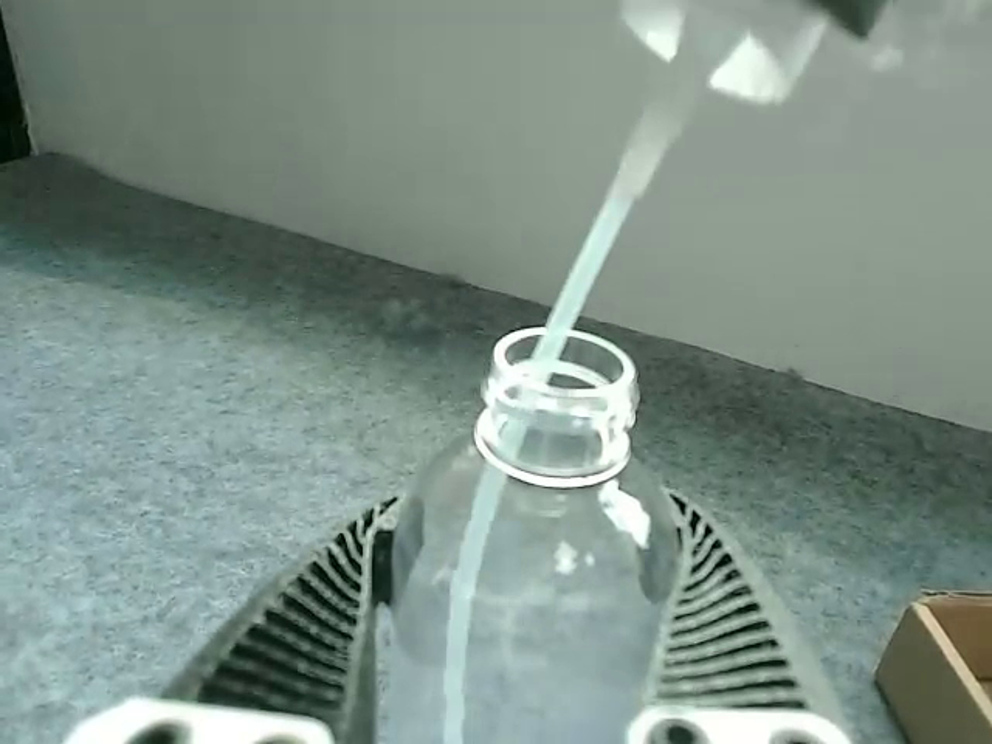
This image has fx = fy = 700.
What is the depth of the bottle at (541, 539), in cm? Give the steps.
Real size ≈ 4.6 cm
Edge pixels: (395, 532), (676, 546)
Size in pixels = √((676 - 395)² + (546 - 532)²) = 281 px
Depth = focal length · real size / size in pixels = 700 · 4.6 / 281 = 11.5 cm
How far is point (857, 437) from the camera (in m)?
0.397
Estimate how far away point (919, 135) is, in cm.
36.9
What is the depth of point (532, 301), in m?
0.510
